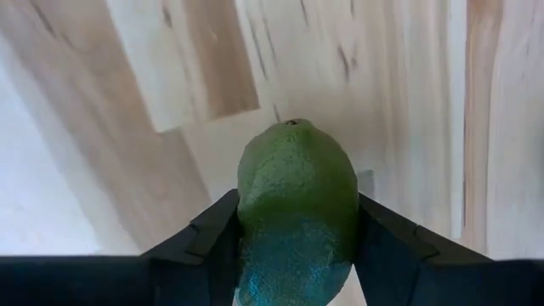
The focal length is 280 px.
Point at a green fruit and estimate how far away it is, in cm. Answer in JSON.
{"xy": [297, 178], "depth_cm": 8.1}
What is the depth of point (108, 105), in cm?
10.9
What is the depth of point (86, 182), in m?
0.118
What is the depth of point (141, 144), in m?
0.115
